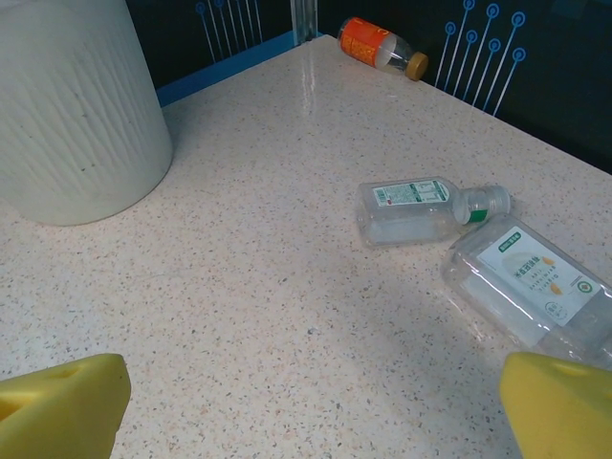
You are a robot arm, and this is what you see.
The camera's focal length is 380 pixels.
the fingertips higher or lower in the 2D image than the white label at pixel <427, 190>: lower
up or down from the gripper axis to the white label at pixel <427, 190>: down
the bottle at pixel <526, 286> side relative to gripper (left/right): right
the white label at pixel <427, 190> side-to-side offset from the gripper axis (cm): 12.1 right
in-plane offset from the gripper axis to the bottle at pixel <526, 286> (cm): 18.8 right / 11.2 down
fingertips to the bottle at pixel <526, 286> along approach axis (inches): 7.9
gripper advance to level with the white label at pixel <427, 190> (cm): 29.8
